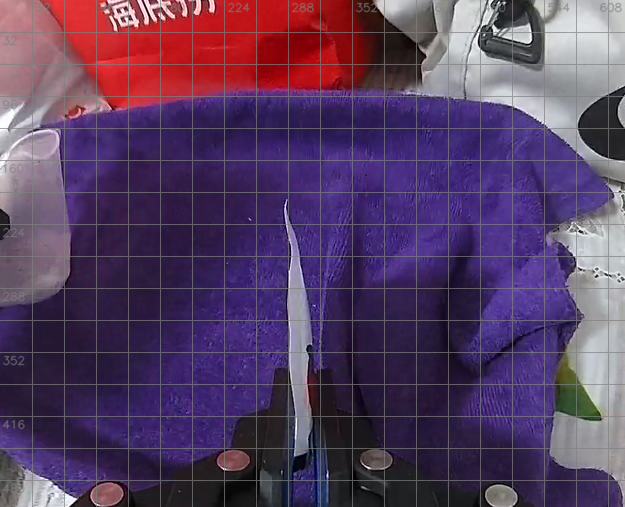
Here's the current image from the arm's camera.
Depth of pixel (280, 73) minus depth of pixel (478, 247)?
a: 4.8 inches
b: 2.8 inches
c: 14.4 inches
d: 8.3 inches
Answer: b
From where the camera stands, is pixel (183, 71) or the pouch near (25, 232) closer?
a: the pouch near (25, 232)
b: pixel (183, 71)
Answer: a
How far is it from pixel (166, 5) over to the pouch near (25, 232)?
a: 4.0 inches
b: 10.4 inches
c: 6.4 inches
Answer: c
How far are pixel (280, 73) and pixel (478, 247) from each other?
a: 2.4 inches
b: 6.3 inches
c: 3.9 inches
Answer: b
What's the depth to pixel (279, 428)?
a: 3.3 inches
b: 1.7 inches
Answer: a
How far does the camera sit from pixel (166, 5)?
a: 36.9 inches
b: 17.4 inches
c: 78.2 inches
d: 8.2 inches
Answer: d
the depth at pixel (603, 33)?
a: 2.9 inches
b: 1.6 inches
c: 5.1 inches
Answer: c
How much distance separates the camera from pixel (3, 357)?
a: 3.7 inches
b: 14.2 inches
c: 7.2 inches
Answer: c
